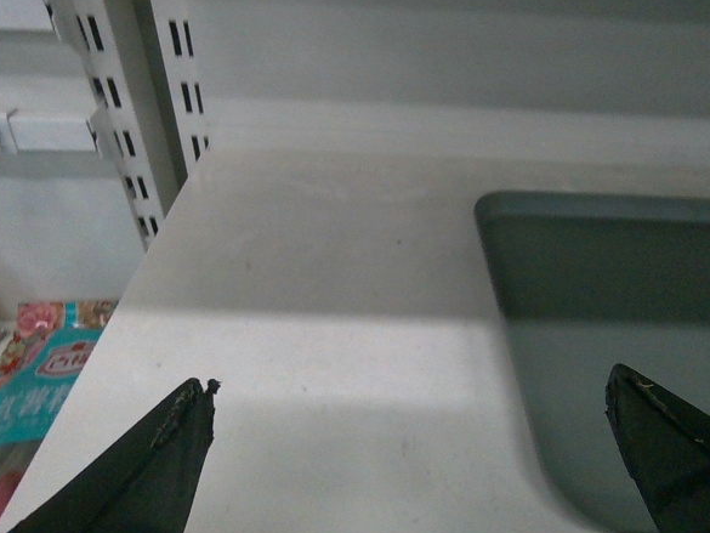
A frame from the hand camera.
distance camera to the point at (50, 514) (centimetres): 6.5
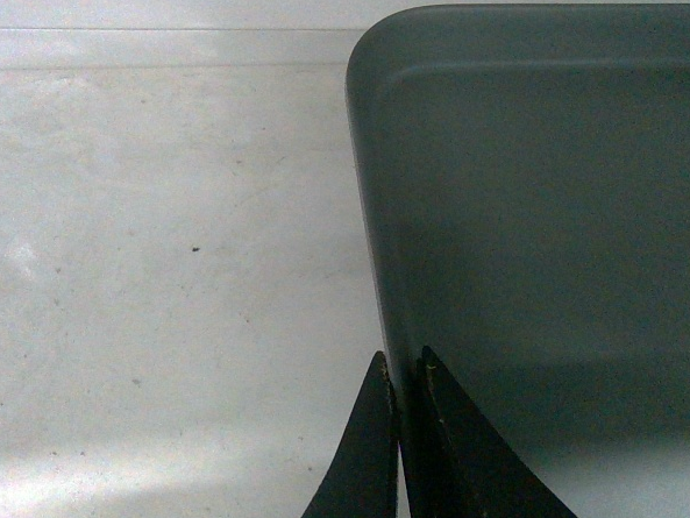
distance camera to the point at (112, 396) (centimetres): 15.6
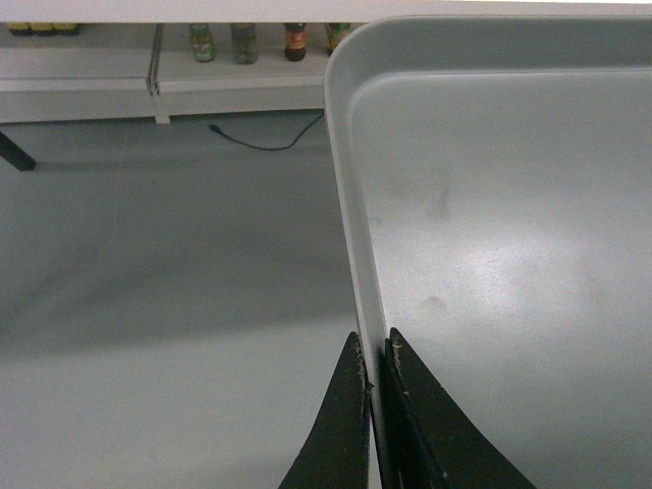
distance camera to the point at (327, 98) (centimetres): 13.5
